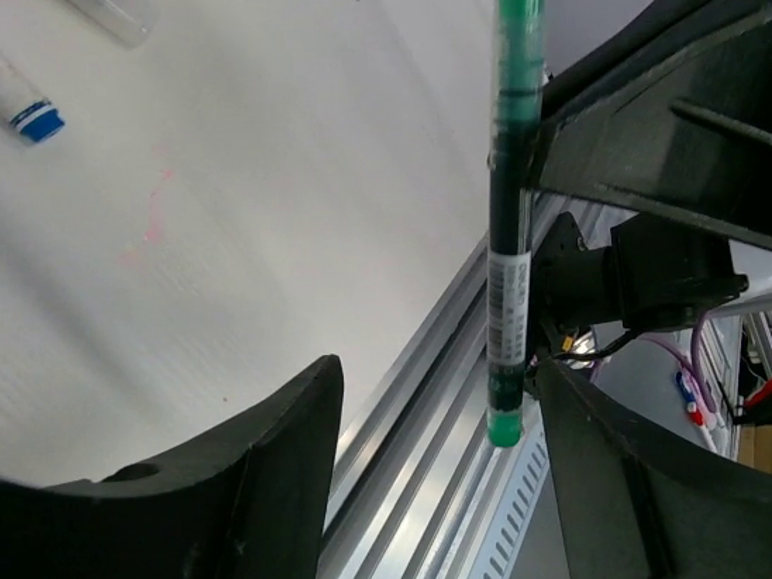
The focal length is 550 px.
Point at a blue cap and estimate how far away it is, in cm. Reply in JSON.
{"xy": [45, 124], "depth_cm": 19.8}
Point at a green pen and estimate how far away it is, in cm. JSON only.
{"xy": [517, 82], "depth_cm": 10.0}
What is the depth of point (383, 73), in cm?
37.1
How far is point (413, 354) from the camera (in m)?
0.348
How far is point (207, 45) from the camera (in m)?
0.267
